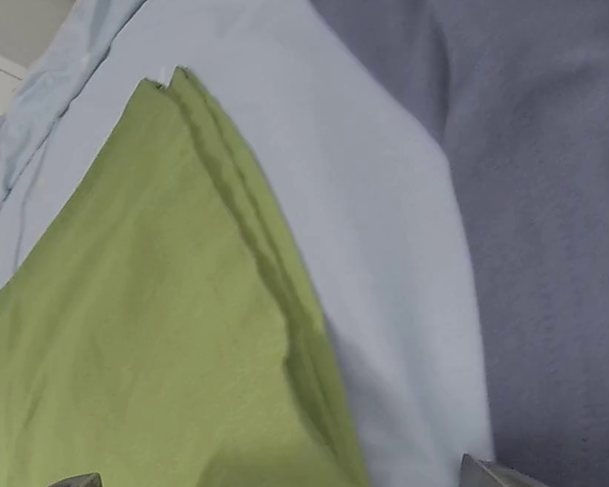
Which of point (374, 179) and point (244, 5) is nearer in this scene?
point (374, 179)

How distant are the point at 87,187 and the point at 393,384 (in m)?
0.249

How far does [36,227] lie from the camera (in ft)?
1.295

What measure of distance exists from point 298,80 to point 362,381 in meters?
0.128

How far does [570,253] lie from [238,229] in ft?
0.350

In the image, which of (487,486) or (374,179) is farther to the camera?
(374,179)

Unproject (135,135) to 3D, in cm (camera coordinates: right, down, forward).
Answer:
(-10.7, -7.1, 23.1)

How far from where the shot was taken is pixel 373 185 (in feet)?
0.402

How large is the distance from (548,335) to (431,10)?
100 millimetres

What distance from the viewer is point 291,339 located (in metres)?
0.111

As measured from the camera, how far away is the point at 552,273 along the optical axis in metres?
0.073

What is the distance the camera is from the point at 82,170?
1.097 ft

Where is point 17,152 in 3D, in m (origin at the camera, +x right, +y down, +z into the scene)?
(-0.540, -0.188, 0.615)

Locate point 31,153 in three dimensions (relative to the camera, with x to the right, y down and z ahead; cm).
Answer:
(-48.3, -17.4, 58.8)

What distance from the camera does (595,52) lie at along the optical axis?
0.076 meters

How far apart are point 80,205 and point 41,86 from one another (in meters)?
0.474

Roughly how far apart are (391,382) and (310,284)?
0.040 meters

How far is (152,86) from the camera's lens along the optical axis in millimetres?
242

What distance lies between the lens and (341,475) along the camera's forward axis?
0.267ft

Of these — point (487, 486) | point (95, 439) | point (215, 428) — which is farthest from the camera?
point (95, 439)

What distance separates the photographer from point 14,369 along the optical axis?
9.19 inches

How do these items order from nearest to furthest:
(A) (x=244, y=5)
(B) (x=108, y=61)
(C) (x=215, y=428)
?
(C) (x=215, y=428) → (A) (x=244, y=5) → (B) (x=108, y=61)

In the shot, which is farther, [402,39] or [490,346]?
[402,39]
